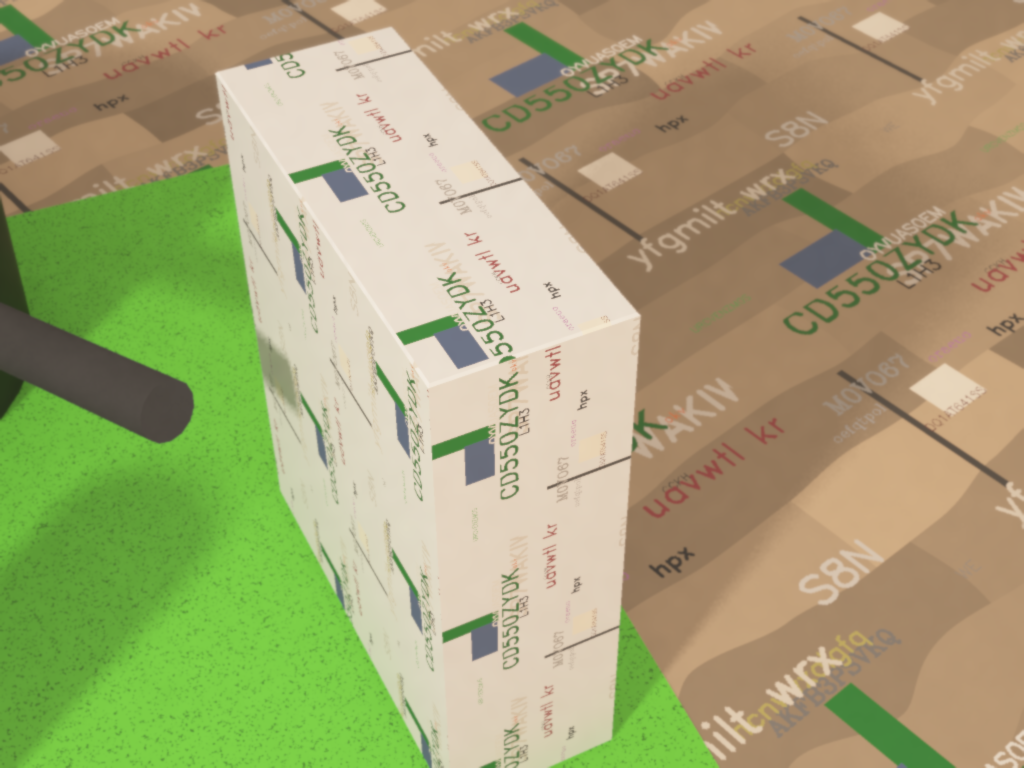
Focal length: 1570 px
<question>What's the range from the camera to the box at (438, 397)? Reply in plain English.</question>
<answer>Looks like 41.5 cm.</answer>
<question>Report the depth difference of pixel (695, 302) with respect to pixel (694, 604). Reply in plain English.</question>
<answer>The gap is 13.3 cm.</answer>
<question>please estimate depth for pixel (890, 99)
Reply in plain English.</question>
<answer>Pixel (890, 99) sits about 87.7 cm away.</answer>
